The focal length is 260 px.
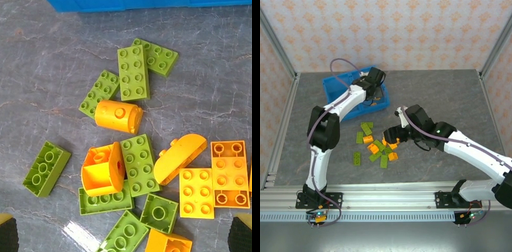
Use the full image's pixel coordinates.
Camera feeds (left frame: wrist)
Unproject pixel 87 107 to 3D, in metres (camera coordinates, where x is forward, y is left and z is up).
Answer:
(0.331, 0.050, 0.024)

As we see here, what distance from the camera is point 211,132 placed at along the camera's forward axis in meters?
0.279

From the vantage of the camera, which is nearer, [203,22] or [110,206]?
[110,206]

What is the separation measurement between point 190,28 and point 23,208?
1.042 feet

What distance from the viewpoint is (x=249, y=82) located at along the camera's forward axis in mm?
280

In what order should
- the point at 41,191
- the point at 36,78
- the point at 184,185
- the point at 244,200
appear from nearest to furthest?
the point at 244,200 < the point at 184,185 < the point at 41,191 < the point at 36,78

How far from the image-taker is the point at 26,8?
0.445 metres

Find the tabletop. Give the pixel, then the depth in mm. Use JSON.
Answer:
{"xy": [8, 73], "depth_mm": 414}

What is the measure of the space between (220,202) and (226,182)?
0.78 inches

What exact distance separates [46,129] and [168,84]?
0.586 feet

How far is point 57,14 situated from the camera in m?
0.414

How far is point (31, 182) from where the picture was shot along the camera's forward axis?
0.321 meters

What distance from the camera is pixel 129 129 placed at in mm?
293

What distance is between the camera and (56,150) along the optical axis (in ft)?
1.073

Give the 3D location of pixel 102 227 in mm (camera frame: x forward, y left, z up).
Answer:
(290, 27, -117)

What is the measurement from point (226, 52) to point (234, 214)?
179 mm

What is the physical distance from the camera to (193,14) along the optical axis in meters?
0.328

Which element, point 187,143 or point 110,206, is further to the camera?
point 110,206
